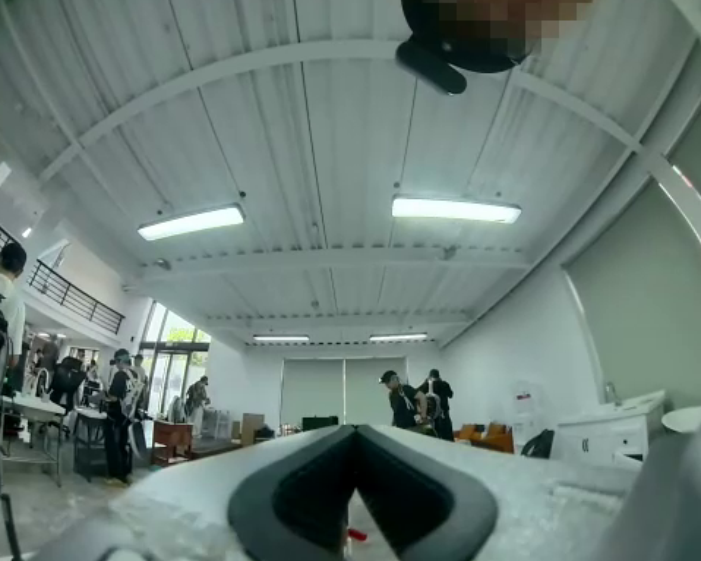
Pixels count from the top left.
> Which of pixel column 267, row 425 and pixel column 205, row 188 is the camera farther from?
Pixel column 267, row 425.
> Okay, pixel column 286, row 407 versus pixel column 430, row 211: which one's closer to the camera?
Pixel column 430, row 211, I think.
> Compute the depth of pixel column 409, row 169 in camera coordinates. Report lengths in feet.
Looks like 5.5 feet.
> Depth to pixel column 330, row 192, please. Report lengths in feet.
It's roughly 6.2 feet from the lens.
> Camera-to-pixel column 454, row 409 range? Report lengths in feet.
13.5 feet, roughly.
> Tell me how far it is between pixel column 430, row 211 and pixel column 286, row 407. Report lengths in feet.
Just about 17.7 feet.
